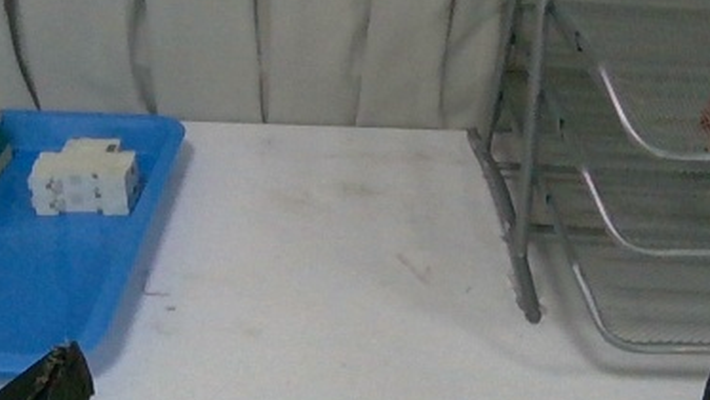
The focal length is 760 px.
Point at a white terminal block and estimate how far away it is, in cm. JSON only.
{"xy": [94, 178], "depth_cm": 59.1}
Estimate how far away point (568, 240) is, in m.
0.54
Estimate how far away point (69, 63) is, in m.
0.70
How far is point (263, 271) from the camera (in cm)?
54.4
